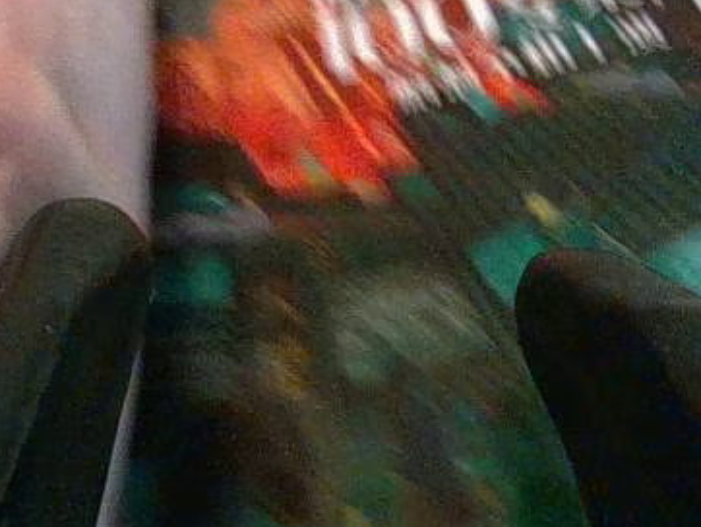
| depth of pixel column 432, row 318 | 0.153 metres |
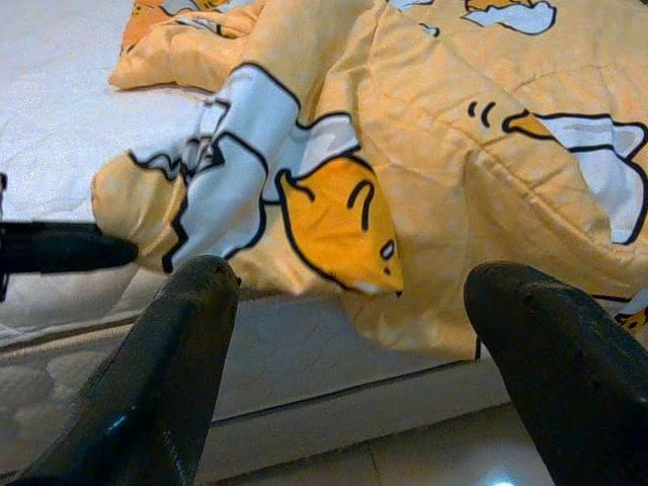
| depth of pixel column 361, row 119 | 0.385 metres |
